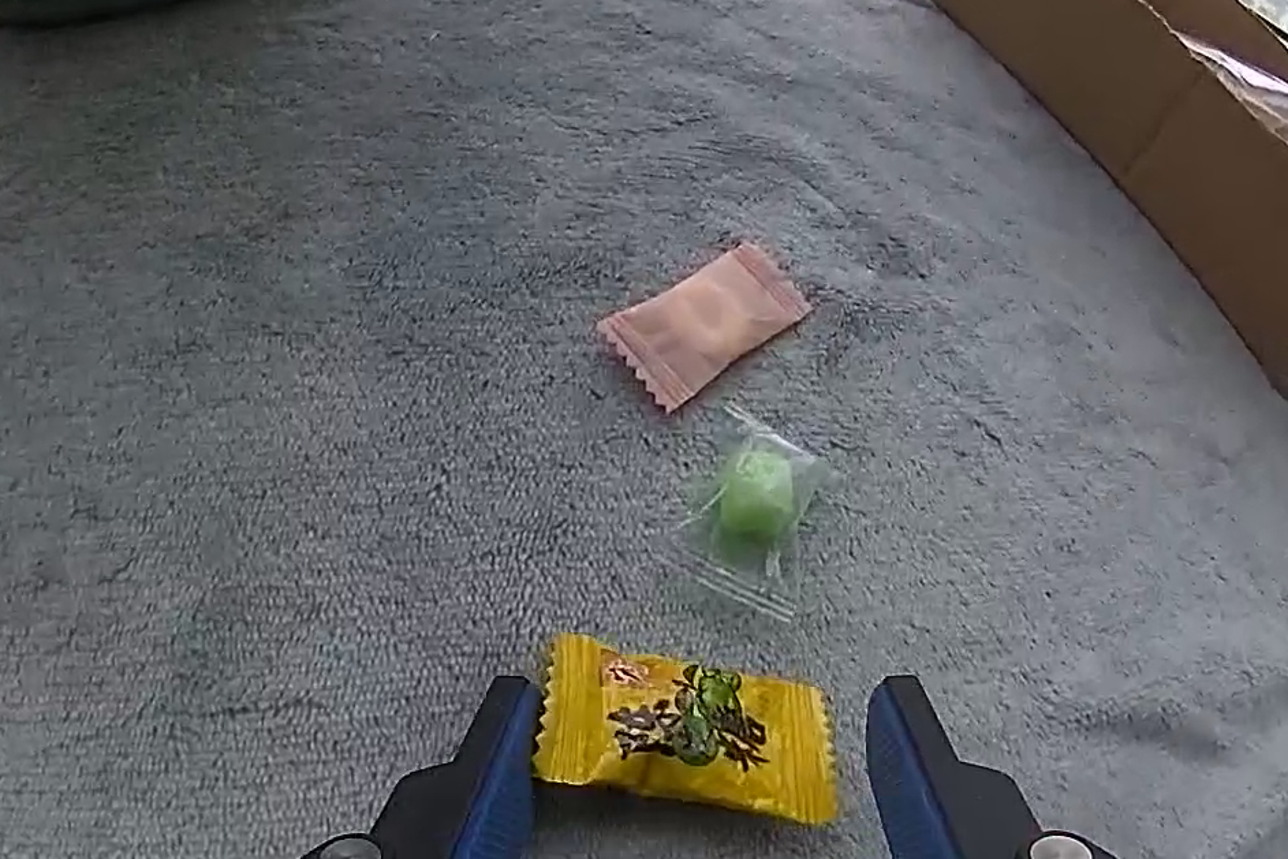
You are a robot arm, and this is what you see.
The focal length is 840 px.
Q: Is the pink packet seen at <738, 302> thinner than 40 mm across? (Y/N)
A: Y.
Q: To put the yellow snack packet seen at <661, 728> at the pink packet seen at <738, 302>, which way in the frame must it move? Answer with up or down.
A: up
